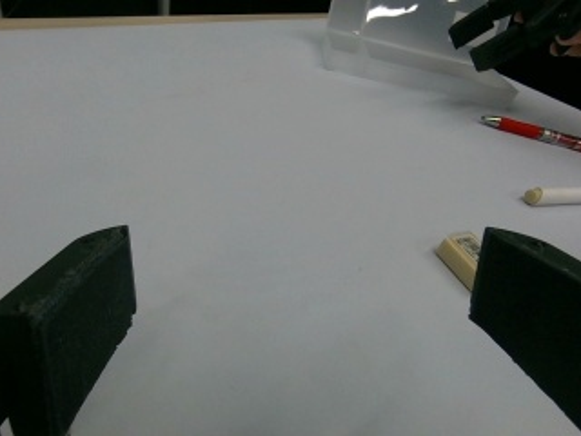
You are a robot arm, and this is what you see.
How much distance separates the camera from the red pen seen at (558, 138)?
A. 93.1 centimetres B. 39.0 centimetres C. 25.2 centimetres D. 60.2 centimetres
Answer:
B.
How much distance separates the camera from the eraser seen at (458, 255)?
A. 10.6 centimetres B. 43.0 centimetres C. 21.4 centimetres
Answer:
C.
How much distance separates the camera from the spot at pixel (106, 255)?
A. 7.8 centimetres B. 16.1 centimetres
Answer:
A.
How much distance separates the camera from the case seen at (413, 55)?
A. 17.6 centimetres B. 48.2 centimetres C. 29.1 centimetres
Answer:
B.
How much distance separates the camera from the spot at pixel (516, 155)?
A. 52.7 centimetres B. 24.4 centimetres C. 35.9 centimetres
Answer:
C.
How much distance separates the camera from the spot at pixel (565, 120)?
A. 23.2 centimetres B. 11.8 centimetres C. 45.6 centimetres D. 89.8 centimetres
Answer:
C.
